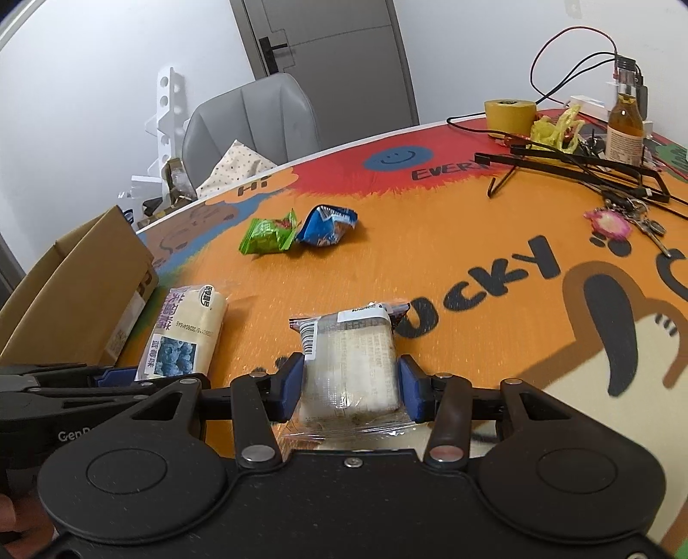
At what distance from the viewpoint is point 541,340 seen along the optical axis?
159 mm

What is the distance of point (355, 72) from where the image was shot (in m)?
1.590

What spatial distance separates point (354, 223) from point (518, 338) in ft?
0.609

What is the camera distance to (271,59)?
56.94 inches

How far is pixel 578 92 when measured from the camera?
0.549 metres

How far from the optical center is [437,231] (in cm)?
26.0

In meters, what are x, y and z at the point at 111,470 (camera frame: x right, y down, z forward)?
(-0.046, 0.036, 0.040)

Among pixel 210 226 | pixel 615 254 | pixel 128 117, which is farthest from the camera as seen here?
pixel 128 117

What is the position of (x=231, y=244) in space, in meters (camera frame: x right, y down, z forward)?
(-0.134, -0.043, 0.334)

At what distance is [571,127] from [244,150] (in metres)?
0.921

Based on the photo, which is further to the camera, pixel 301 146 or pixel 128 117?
pixel 128 117

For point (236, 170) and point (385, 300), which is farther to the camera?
point (236, 170)

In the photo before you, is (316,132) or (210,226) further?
(316,132)

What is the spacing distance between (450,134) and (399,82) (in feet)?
5.192

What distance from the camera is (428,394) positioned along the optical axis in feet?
0.318

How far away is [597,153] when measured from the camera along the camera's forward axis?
11.75 inches

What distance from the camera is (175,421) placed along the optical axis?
65 mm

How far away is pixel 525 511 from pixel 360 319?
0.378 feet

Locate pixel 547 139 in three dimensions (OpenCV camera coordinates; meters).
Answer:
(0.235, -0.174, 0.309)

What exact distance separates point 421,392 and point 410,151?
38.8 cm

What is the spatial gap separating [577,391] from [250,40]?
1.987 metres

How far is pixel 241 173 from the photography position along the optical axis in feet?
3.082

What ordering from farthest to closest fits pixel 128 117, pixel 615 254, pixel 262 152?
pixel 128 117, pixel 262 152, pixel 615 254
